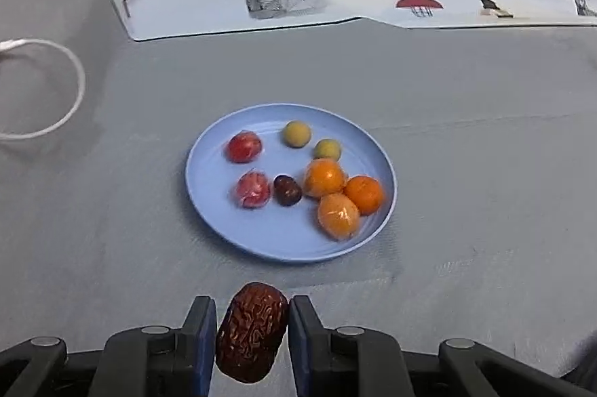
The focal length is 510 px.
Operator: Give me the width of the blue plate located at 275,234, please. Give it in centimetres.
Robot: About 20 centimetres.
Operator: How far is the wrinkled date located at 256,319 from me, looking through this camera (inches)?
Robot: About 6 inches.
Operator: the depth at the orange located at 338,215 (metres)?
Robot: About 0.44 metres.
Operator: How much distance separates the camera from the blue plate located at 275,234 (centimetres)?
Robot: About 45 centimetres.
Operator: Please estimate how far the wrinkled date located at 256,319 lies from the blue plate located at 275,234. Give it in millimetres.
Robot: About 311 millimetres.
